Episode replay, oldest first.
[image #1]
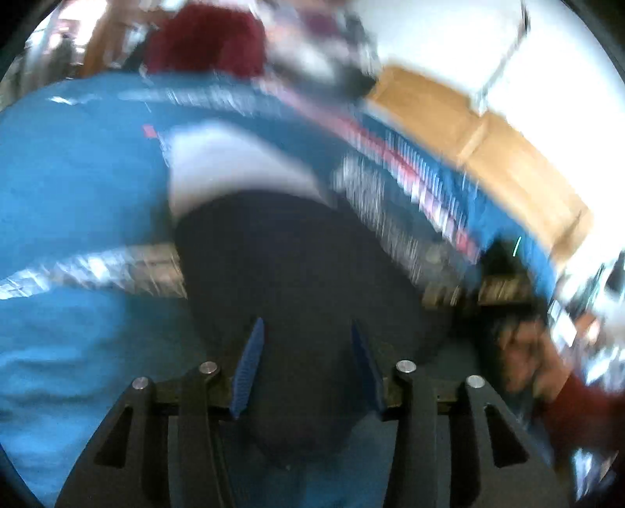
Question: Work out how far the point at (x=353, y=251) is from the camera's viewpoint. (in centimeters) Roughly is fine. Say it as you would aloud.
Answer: Twenty-six centimetres

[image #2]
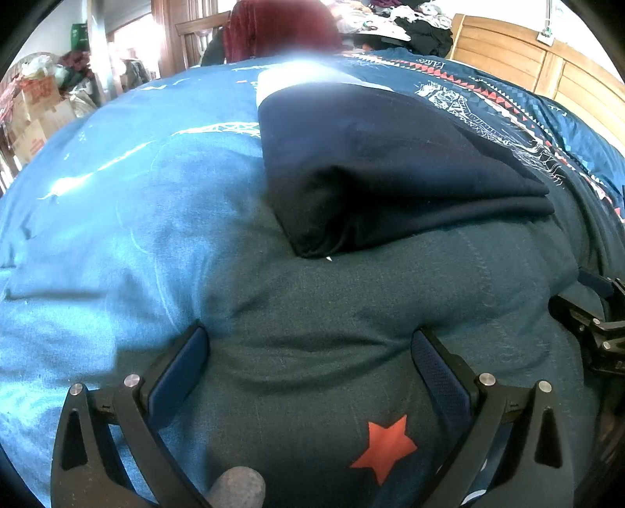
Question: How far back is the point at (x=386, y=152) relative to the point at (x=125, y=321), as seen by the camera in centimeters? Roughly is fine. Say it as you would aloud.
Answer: Three centimetres

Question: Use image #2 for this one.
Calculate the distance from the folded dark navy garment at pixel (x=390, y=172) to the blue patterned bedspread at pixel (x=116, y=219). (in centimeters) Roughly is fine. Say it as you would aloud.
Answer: Sixteen centimetres

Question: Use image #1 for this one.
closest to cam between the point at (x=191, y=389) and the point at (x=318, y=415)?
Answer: The point at (x=191, y=389)

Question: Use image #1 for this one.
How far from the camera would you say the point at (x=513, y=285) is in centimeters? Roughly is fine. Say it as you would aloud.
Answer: Twenty centimetres

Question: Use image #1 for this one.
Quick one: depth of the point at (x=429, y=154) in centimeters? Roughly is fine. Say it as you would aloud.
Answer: Sixty-five centimetres

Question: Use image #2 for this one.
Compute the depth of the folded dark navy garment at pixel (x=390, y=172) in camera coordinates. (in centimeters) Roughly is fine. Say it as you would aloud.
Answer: Ten centimetres

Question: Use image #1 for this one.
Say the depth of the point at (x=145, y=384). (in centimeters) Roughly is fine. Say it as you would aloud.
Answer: Six centimetres

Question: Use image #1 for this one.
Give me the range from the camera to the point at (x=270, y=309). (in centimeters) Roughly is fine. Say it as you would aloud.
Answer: Seventeen centimetres

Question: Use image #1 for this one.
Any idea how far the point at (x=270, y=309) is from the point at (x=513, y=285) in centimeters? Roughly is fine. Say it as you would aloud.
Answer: Twenty-six centimetres

